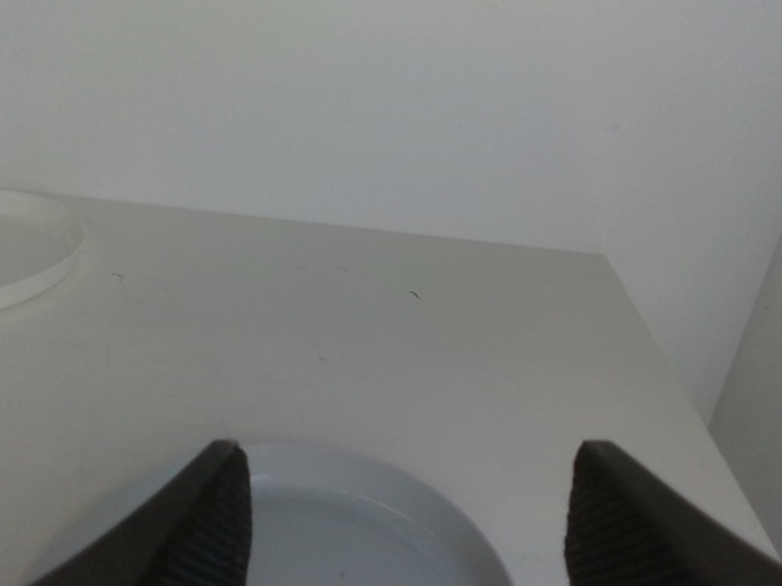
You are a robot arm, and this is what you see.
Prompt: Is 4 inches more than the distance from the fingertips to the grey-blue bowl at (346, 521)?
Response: no

